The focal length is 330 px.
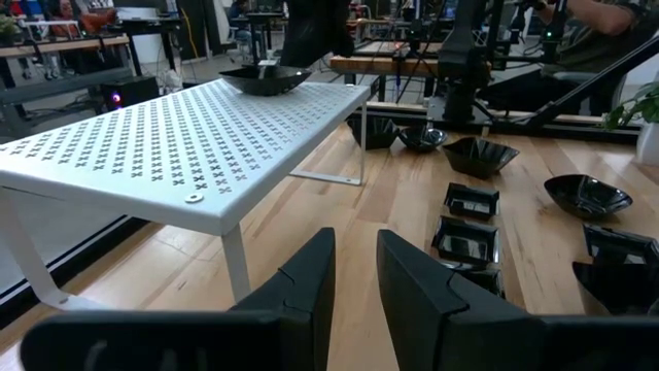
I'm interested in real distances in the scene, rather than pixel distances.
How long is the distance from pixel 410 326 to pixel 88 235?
39.7cm

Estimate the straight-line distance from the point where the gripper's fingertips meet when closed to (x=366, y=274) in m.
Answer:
0.221

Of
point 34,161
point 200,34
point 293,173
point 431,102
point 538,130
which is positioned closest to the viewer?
point 34,161

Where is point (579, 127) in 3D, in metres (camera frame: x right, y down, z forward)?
(0.474, -0.118, 0.632)

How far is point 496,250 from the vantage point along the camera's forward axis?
1.117ft

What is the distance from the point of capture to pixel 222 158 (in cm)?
22.5

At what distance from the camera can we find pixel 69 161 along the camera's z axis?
22.3 cm

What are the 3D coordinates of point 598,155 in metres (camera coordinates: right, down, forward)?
(0.459, -0.058, 0.566)

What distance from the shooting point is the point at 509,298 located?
29.1 cm

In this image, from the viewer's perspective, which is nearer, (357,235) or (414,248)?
(414,248)

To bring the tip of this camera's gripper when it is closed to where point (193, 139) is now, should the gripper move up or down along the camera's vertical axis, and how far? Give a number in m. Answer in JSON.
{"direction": "up", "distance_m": 0.057}

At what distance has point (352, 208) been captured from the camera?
16.80 inches

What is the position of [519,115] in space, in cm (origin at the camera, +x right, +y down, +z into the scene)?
(39.3, -15.2, 69.2)

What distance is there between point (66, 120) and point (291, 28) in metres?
3.254

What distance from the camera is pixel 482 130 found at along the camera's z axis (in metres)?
0.663

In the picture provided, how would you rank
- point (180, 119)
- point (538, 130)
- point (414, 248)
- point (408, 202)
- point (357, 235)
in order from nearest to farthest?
1. point (414, 248)
2. point (180, 119)
3. point (357, 235)
4. point (408, 202)
5. point (538, 130)

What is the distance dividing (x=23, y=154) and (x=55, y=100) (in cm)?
372.6

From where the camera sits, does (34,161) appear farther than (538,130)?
No

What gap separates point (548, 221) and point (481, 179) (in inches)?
4.64

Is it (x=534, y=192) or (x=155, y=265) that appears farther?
(x=534, y=192)

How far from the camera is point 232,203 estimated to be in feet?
0.569

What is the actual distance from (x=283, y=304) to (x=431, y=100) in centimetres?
76.7

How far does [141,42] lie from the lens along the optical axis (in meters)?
3.036

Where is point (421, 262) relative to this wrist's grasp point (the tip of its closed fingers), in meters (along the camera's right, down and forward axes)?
(0.012, -0.001, -0.029)

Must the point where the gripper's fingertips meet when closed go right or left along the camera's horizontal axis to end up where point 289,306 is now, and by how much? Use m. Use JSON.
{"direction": "left", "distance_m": 0.018}

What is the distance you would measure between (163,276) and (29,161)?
0.149m

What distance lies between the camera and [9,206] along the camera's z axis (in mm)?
251
